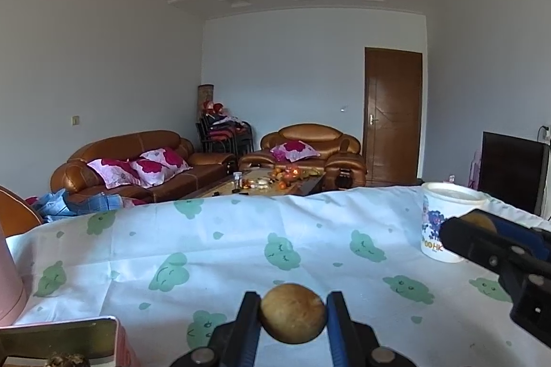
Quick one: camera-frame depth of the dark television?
About 127.9 centimetres
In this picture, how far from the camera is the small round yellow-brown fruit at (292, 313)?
About 10.4 centimetres
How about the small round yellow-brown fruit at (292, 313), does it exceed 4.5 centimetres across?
No
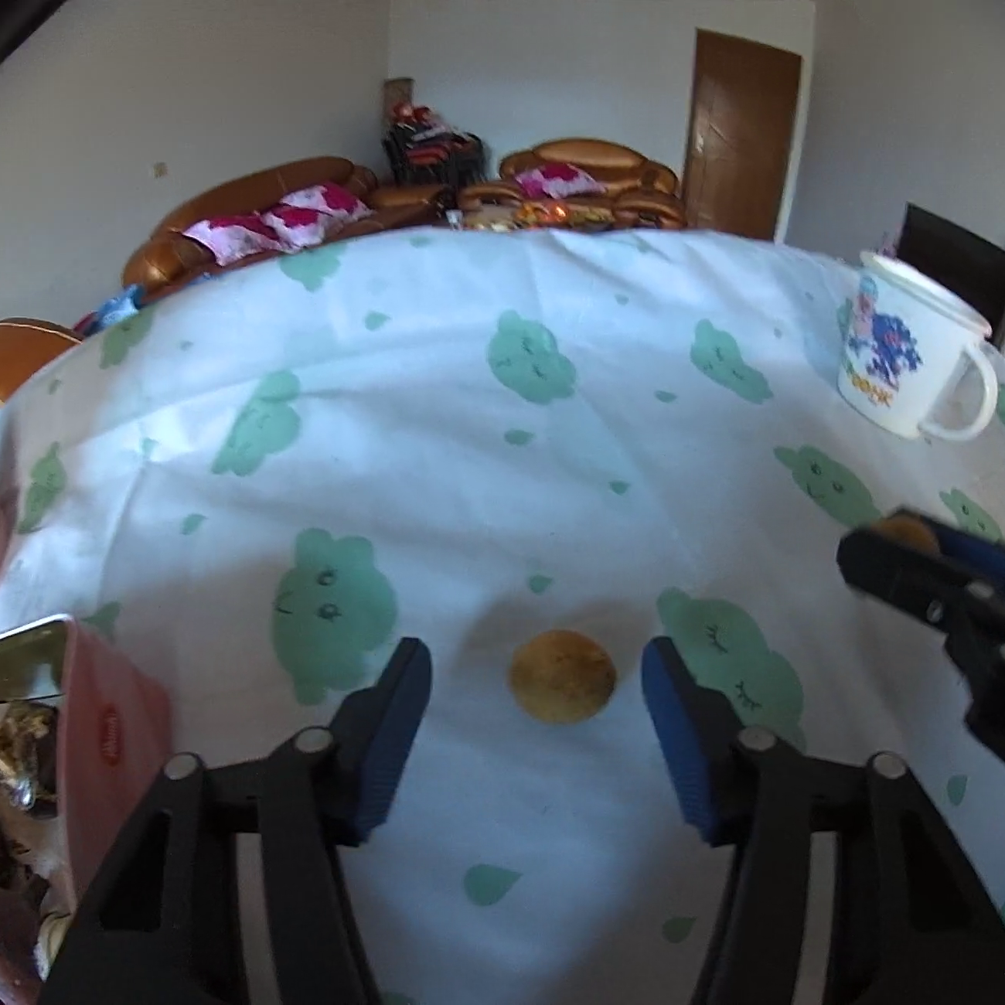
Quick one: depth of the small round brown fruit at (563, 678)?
About 11.3 centimetres
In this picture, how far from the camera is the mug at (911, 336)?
About 18.7 centimetres
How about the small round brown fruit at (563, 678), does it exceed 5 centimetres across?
No
